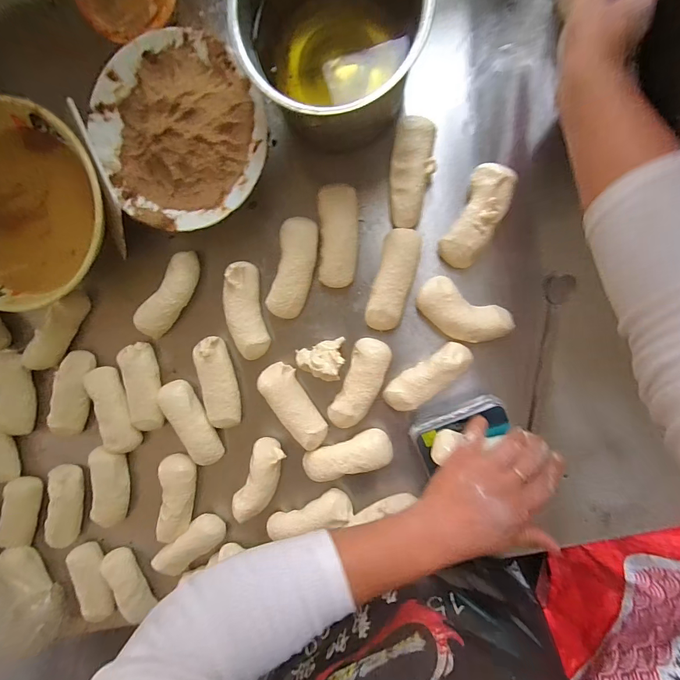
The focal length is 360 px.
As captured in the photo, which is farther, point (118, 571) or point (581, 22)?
point (118, 571)

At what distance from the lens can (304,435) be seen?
41.2cm

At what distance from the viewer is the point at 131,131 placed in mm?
385

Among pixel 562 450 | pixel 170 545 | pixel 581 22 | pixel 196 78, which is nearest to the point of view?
pixel 581 22

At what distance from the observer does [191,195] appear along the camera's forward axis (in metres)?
0.38

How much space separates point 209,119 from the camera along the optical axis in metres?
0.36

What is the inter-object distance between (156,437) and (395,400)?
347mm

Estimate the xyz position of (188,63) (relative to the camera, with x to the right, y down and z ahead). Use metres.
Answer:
(-0.155, -0.282, 0.363)

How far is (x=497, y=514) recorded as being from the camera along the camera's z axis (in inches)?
11.48

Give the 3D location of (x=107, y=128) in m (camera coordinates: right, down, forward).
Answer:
(-0.247, -0.224, 0.377)

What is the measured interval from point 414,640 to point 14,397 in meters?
0.54

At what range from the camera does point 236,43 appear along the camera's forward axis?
0.951 feet

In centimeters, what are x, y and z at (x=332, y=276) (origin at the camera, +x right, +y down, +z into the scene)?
(-0.9, -7.2, 40.5)

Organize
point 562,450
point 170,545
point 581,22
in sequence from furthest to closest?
point 562,450 > point 170,545 > point 581,22

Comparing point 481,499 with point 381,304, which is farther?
point 381,304

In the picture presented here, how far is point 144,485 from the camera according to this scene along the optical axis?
0.50 metres

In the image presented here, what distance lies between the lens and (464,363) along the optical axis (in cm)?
37.7

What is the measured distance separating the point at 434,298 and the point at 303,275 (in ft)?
0.49

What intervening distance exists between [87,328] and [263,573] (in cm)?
38.9

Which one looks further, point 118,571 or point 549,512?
point 549,512

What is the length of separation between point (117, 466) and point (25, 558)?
0.20 m

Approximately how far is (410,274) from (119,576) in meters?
0.54

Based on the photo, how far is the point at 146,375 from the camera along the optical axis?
1.409ft
